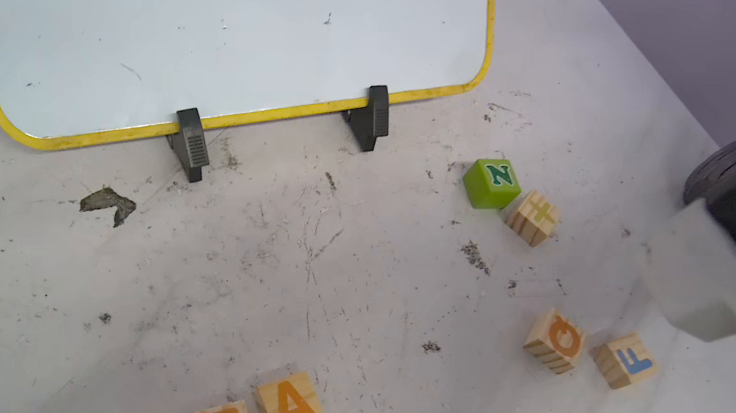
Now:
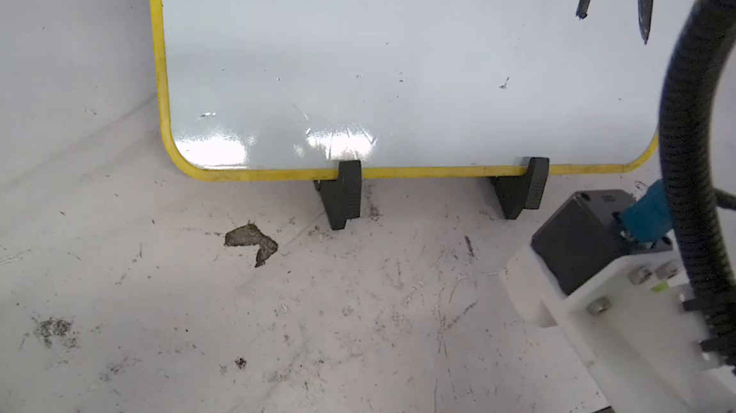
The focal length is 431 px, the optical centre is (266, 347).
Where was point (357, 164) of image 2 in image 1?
[194, 112]
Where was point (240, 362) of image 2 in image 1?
[105, 318]
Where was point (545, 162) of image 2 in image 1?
[383, 89]
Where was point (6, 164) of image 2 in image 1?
out of view
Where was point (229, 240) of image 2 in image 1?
[84, 206]
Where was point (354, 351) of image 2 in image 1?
[222, 291]
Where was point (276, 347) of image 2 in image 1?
[141, 298]
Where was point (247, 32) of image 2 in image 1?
out of view
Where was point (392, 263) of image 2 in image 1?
[255, 206]
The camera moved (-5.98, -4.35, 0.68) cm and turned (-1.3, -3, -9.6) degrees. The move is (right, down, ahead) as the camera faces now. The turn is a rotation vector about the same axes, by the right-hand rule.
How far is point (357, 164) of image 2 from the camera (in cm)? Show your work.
In image 1: (194, 112)
Lens distortion: small, but non-square pixels can throw off triangulation
Estimated depth ~ 25.2 cm
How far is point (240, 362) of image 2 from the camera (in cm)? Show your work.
In image 1: (105, 318)
Lens distortion: small
Corrected for the turn = (105, 318) rotated by (1.3, 3, 9.6) degrees = (138, 285)
Parallax in x = 138 - 240 = -102 px
Pixels from centre = 138 - 266 = -128 px
Depth = (focal length * move right - pixels from centre * move ahead) / parallax = (431 * (-5.98) - (-128) * 0.68) / (-102) = (-2577.38 - (-87.04)) / (-102) = -2490.34 / (-102) = 24.4 cm
